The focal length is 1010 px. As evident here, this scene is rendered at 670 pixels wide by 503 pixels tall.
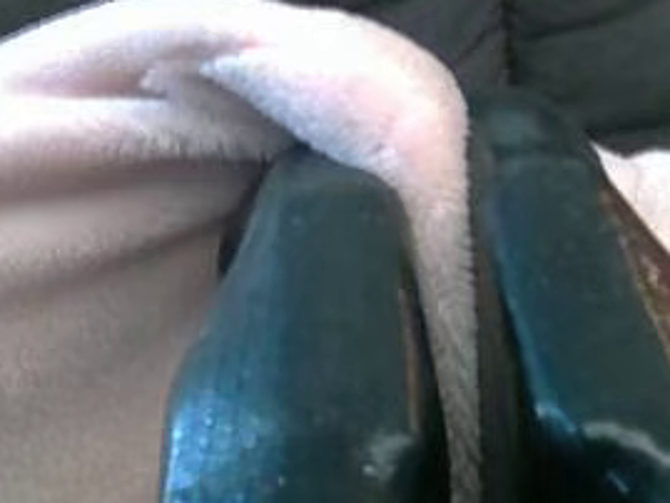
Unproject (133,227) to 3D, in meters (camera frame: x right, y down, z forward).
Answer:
(-0.019, -0.003, 0.094)

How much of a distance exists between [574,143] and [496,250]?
0.02m

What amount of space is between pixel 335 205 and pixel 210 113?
0.02 metres

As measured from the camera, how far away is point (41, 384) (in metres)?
0.10

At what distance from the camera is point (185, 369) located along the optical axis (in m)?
0.06

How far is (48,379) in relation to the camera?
95 mm

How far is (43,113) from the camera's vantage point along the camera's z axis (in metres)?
0.09

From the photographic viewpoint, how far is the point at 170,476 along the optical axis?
60 mm

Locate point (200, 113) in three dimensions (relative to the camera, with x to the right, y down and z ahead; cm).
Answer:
(-1.2, -1.3, 8.9)

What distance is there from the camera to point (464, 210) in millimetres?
73

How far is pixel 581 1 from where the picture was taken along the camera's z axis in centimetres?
80.8

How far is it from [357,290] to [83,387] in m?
0.04

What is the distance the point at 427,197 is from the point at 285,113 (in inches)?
0.58

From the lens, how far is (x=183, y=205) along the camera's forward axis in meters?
0.09

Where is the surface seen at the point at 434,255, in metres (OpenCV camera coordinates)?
(0.007, 0.000, 0.071)

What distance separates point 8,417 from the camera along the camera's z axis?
95 millimetres
